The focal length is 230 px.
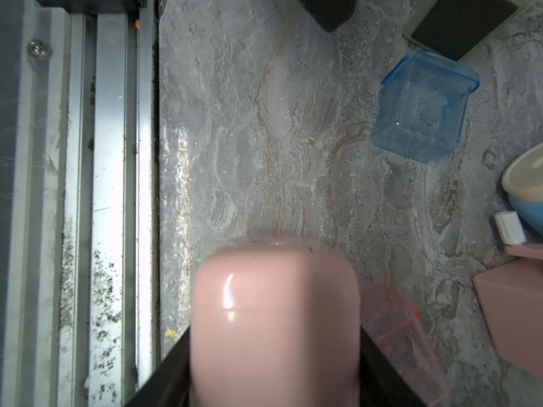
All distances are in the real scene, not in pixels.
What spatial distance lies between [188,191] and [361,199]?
12.3cm

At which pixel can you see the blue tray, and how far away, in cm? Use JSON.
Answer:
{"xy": [422, 109], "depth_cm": 14.9}

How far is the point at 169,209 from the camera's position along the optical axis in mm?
155

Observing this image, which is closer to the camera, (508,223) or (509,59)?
(508,223)

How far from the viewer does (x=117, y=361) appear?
14.5cm

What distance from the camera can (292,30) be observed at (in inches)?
6.76

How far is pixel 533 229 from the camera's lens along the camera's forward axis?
170 millimetres

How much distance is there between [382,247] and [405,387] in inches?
4.27

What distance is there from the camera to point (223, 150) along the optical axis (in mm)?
161

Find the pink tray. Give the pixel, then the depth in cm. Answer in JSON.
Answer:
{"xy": [397, 334], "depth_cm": 15.7}

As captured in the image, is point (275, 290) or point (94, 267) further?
point (94, 267)

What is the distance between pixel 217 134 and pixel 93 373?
0.527ft

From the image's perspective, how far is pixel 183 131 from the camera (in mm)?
160

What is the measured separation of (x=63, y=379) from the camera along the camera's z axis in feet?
0.467

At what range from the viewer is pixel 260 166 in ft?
0.530

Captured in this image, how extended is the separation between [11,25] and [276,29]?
0.183m

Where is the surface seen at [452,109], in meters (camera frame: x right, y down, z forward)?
(0.119, -0.058, 0.147)

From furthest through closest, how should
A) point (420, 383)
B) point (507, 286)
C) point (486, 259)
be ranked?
point (486, 259), point (507, 286), point (420, 383)

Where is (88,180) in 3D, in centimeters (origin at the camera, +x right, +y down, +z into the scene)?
(-12.2, -1.4, 15.5)
